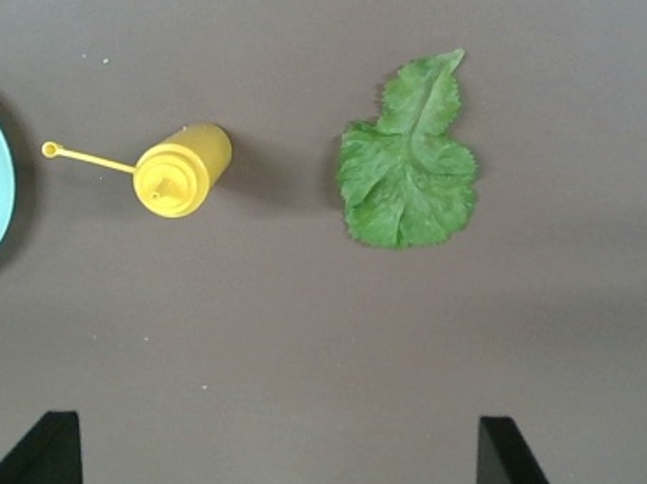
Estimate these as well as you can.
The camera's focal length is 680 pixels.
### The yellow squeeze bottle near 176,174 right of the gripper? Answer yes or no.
No.

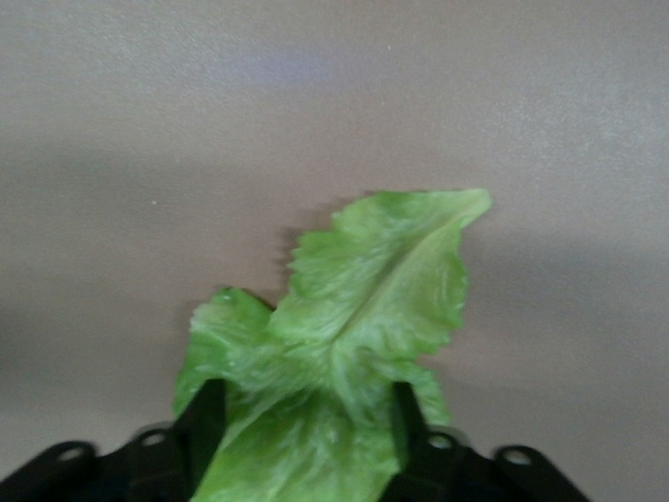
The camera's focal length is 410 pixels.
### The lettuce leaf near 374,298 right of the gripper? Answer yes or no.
Yes.

